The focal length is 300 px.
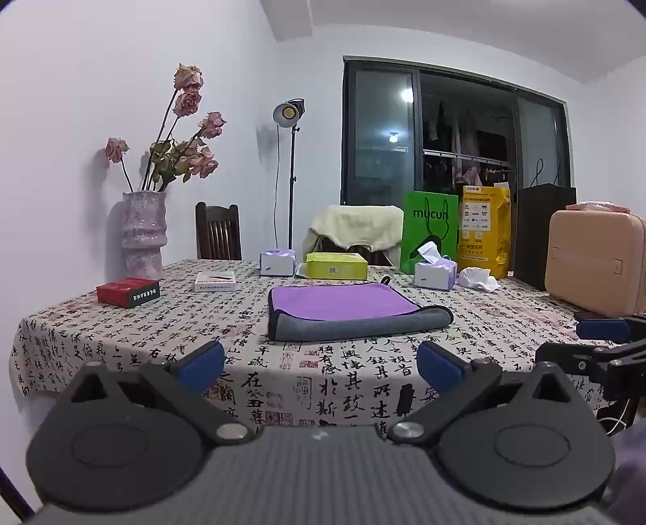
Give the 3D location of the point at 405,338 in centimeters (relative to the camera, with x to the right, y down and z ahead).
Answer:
(12.4, 10.2, 42.4)

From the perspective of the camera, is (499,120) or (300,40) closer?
(300,40)

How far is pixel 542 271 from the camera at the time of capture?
72.2 centimetres

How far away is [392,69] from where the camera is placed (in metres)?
2.173

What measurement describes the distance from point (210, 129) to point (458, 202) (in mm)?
841

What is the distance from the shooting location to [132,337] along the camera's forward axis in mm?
374

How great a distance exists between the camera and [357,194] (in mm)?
2426

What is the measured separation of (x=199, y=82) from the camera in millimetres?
576

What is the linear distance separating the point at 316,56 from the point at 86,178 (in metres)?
2.311

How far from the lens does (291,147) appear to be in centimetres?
206.8

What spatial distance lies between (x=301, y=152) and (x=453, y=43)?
182.3 cm

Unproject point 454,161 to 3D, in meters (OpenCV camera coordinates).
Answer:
(1.569, -1.270, 3.160)

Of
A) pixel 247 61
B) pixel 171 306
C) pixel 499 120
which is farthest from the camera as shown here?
pixel 499 120

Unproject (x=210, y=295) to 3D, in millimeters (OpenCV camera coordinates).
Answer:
(-239, 56, 618)

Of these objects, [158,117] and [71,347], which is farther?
[158,117]

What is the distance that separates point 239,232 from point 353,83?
169.0 centimetres

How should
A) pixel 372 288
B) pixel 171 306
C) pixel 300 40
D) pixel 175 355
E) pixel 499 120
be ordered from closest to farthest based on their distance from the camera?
1. pixel 175 355
2. pixel 171 306
3. pixel 372 288
4. pixel 300 40
5. pixel 499 120

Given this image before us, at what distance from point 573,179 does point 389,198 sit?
202.2 centimetres

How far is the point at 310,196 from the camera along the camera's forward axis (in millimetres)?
2264

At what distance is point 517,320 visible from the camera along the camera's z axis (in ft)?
1.585

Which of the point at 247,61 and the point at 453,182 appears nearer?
the point at 247,61

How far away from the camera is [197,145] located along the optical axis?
2.449 feet

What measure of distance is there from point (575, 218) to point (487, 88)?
8.604ft
